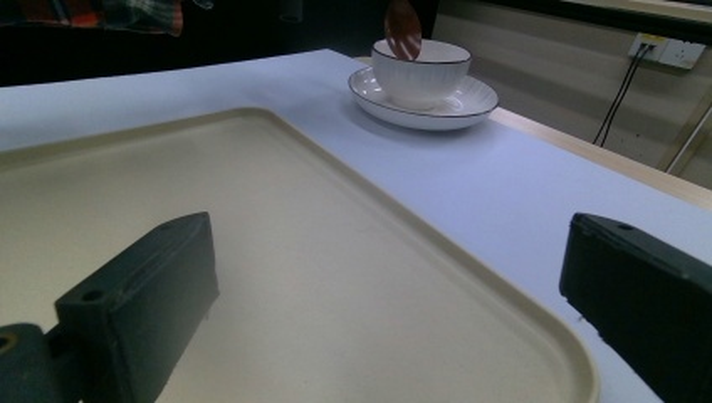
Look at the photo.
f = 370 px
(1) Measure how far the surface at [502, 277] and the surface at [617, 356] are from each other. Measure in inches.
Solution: 3
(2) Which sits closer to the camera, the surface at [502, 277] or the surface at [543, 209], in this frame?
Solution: surface at [502, 277]
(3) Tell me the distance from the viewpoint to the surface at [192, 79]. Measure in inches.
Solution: 20
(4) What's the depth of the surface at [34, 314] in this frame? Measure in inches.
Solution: 8
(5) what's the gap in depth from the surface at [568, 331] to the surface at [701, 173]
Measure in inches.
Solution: 38
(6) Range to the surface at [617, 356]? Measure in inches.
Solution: 8
